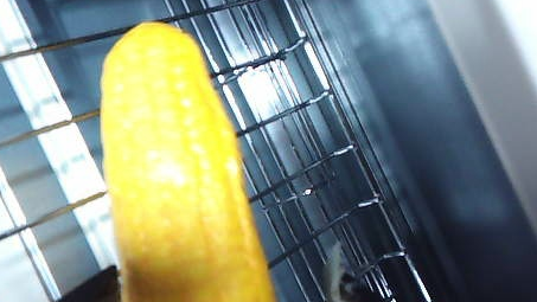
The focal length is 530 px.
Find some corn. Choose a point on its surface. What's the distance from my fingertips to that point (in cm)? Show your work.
Where the fingertips would meet: pixel (226, 280), depth: about 13.4 cm
Corn: pixel (189, 250), depth: about 12.4 cm
Ahead = object depth - fingertip depth = 12.4 - 13.4 = -1.0 cm
Right of the fingertips: about -0.9 cm
Down from the fingertips: about -0.9 cm
Straight-line distance = sqrt(ahead^2 + right^2 + down^2) = sqrt((-1.0)^2 + (-0.9)^2 + (-0.9)^2) = 1.6 cm
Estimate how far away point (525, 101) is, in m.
0.08
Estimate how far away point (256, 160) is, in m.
0.27
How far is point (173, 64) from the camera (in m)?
0.14
